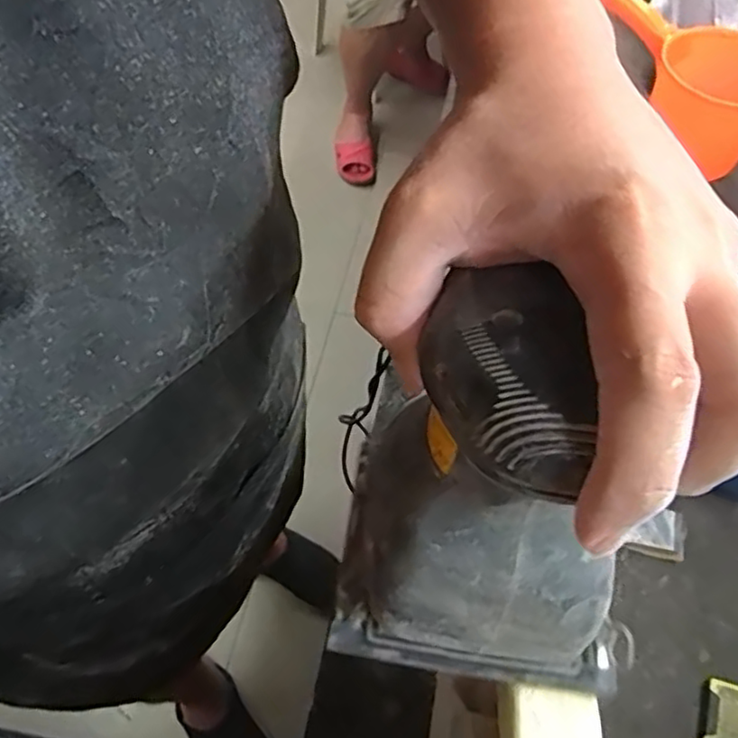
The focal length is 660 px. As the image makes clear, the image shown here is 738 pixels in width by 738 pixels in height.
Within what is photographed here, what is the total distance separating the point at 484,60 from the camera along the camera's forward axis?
0.748 ft

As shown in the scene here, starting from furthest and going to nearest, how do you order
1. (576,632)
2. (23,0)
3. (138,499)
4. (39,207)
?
(138,499), (576,632), (39,207), (23,0)

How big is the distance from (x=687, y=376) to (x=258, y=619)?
1.25m

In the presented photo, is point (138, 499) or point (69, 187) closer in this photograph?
point (69, 187)

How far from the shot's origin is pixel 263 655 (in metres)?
1.24

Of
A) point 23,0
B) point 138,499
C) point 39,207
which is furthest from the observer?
point 138,499

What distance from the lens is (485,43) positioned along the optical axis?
0.752 ft

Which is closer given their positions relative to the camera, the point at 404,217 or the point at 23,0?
the point at 23,0

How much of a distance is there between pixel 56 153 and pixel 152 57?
1.59 inches

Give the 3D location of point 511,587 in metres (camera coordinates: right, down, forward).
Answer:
(0.048, 0.074, 0.220)

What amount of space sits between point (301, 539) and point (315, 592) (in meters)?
0.10

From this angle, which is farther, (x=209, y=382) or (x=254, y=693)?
(x=254, y=693)

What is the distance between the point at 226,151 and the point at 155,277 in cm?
5.2

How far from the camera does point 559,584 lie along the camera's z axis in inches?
8.78

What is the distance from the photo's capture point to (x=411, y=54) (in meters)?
2.08

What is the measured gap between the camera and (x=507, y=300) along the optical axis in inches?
7.76

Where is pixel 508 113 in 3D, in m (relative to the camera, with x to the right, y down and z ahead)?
(0.044, -0.081, 0.207)

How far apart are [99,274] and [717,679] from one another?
57.0 centimetres

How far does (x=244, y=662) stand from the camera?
1.23m

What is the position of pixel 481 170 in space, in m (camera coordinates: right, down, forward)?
(0.034, -0.061, 0.200)

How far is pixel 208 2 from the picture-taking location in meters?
0.20

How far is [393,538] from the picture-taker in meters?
0.24

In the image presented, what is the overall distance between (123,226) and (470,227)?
0.377ft
